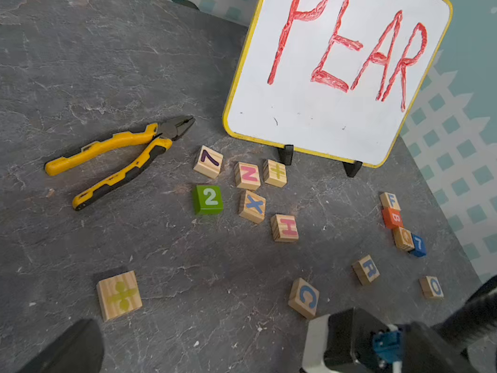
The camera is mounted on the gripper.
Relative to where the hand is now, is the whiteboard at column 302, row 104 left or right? Pretty sure it's right.
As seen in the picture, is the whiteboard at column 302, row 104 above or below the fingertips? In the picture, the whiteboard at column 302, row 104 is above the fingertips.
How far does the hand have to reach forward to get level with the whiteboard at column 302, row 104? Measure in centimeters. Approximately 37.4 cm.
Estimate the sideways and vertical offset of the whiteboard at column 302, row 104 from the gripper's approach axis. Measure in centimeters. It's 7.8 cm right and 4.9 cm down.
